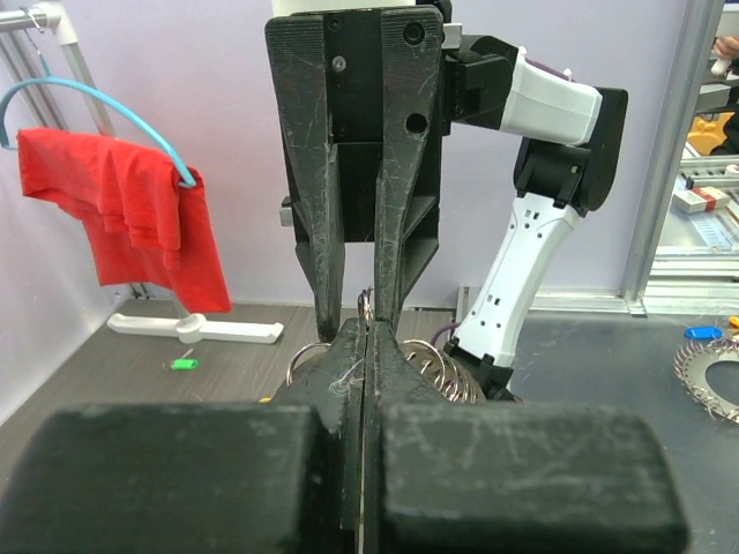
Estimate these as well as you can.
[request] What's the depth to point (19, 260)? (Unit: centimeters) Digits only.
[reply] 77.5
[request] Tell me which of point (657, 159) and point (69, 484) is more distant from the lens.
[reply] point (657, 159)
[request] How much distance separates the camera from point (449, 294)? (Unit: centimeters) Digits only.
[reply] 85.5
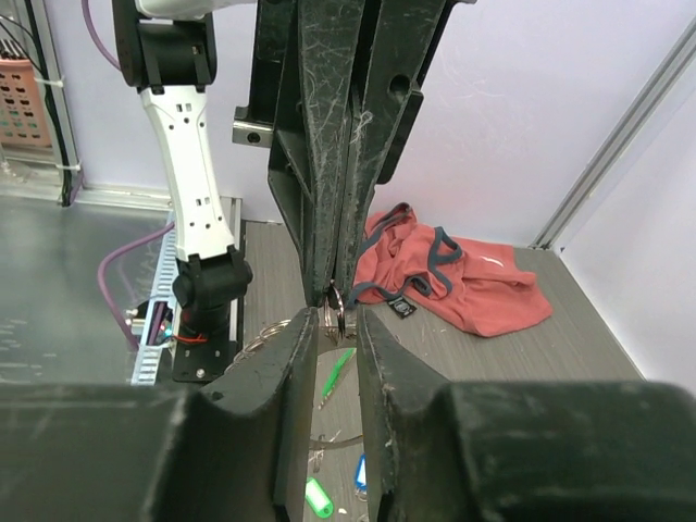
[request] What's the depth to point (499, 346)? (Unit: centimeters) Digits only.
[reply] 72.8
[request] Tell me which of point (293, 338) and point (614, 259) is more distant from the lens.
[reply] point (614, 259)
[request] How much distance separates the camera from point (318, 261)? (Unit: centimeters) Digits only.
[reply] 14.9
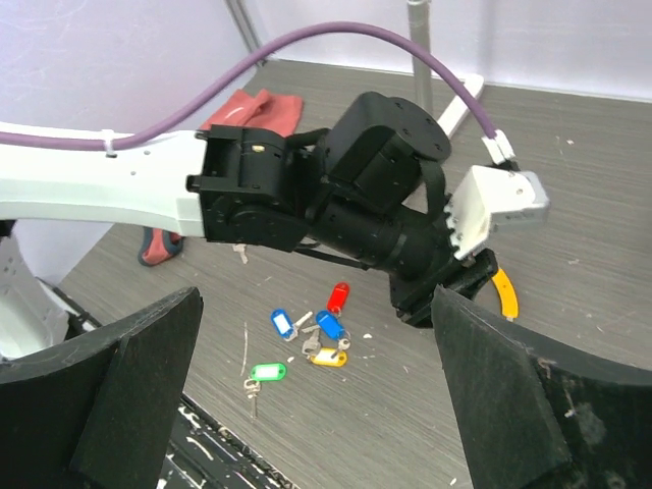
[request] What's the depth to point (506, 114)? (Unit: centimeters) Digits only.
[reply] 65.5
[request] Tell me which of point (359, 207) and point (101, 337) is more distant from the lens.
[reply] point (359, 207)
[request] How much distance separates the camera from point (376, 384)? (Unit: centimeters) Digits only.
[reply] 47.9
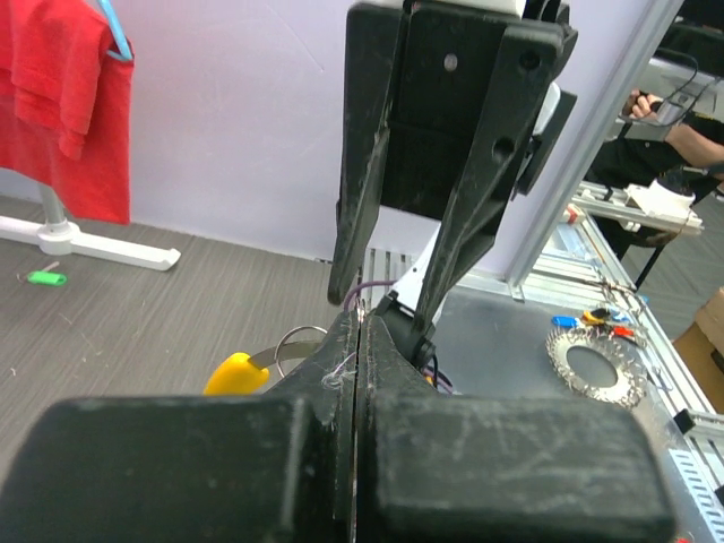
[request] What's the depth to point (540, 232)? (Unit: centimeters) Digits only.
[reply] 78.4
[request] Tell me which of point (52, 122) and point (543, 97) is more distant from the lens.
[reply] point (52, 122)
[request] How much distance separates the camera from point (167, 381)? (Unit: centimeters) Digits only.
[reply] 54.8
